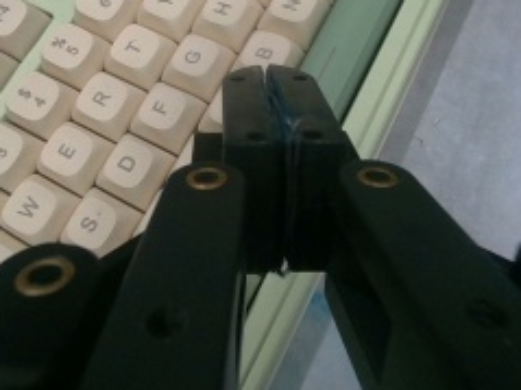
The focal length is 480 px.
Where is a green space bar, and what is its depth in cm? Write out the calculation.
Location: (341, 55)
Endpoints: (336, 2), (387, 28)
Size in the image = √((387 - 336)² + (28 - 2)²) = 57 px
True size ≈ 1.7 cm
Distance = focal length · true size / size in the image = 480 · 1.7 / 57 = 14.3 cm
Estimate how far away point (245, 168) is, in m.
0.085
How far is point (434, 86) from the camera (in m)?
0.158
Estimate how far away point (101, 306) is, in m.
0.062
